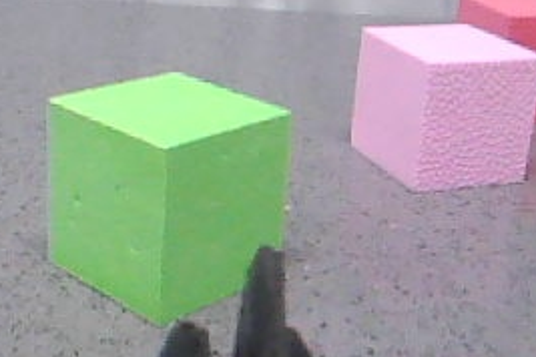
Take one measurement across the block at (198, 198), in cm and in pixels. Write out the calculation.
Physical size ≈ 8.1 cm
Edge pixels: (51, 198), (284, 198)
Size in pixels = 284 - 51 = 233 px
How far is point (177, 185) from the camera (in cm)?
30.5
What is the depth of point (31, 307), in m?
0.325
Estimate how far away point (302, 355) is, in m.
0.104
